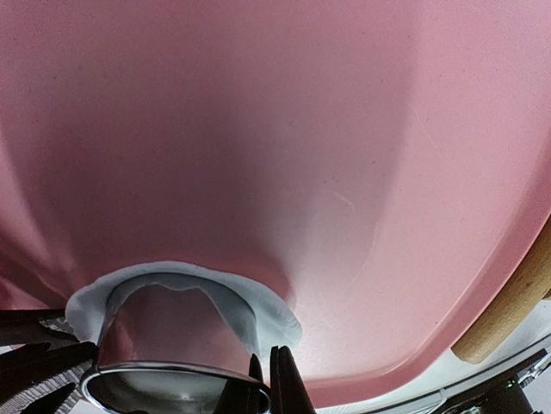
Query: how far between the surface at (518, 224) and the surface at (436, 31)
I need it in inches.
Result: 3.5 inches
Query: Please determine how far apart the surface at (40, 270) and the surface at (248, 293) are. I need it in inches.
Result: 2.7 inches
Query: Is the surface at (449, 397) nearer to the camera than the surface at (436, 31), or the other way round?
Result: the surface at (436, 31)
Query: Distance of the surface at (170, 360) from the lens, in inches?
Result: 2.5 inches
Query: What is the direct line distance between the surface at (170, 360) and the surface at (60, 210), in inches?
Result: 1.8 inches
